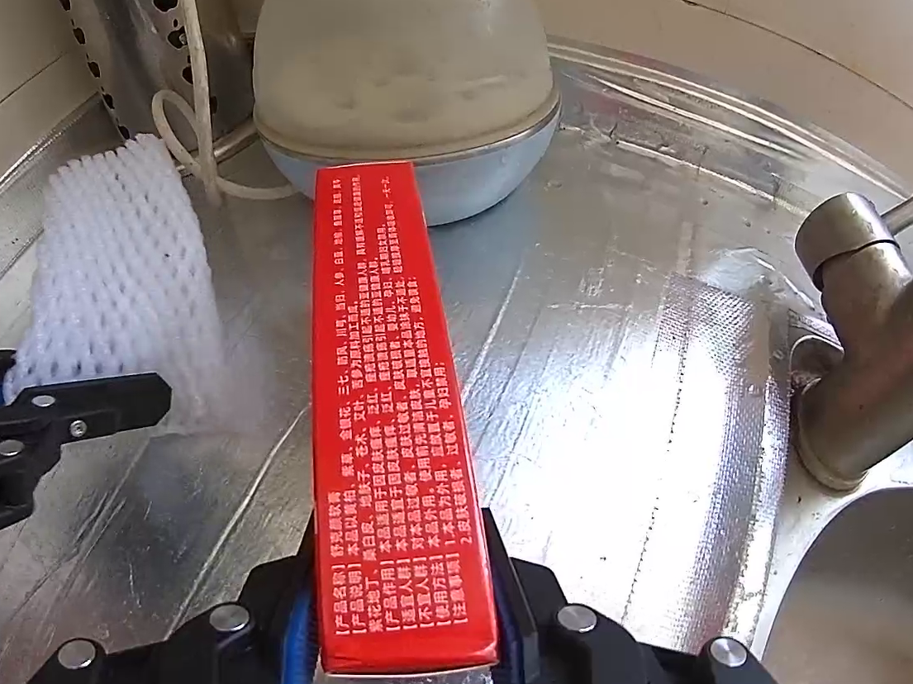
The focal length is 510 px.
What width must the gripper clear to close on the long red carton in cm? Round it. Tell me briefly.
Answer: Roughly 3 cm.
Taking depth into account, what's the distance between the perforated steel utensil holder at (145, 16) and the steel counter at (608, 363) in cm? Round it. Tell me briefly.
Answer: Roughly 28 cm in a straight line.
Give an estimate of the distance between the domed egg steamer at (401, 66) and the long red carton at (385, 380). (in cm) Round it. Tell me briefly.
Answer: approx 12 cm
